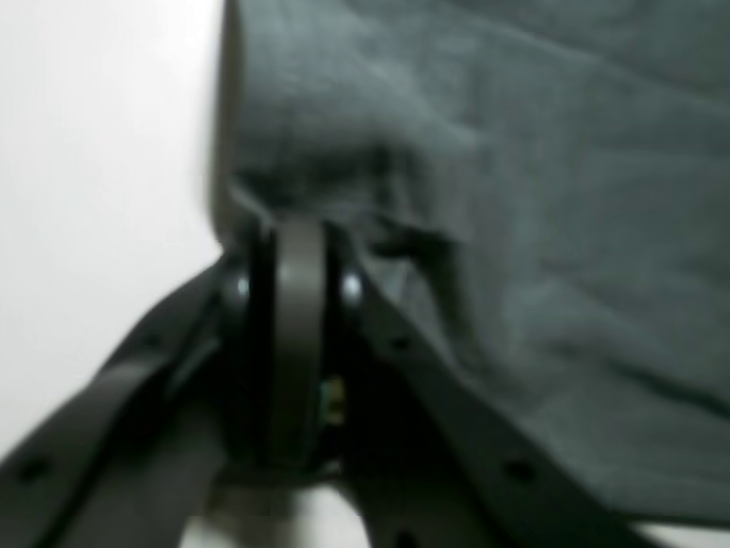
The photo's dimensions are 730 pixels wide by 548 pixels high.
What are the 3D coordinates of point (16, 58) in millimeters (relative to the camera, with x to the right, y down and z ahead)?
(-64, -40, 99)

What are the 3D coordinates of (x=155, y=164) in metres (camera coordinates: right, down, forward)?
(-0.041, -0.022, 0.110)

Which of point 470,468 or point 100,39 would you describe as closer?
point 470,468

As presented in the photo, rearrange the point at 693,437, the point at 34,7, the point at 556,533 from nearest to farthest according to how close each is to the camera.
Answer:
the point at 556,533, the point at 34,7, the point at 693,437

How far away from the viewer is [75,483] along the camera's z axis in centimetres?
5.6

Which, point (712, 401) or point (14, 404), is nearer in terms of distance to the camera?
point (14, 404)

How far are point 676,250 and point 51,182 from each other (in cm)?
14.9

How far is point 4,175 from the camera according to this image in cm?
10.0

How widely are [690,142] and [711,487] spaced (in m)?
0.087

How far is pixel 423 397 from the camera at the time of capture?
3.03 inches

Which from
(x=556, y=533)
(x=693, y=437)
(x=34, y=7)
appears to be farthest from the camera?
(x=693, y=437)

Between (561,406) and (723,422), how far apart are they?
4.7 centimetres

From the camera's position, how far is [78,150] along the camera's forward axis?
10.4cm

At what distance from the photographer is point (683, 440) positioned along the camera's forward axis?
15.5 centimetres

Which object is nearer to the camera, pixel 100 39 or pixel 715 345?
pixel 100 39

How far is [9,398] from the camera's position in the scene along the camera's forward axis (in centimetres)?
10.2

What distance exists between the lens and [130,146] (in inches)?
4.24

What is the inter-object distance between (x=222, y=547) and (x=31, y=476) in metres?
0.070

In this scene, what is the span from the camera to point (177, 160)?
0.111 metres

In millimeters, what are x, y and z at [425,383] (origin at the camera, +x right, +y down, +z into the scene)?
(8, 15, 80)

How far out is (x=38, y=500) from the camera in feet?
0.176

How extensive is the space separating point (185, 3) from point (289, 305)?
64 millimetres
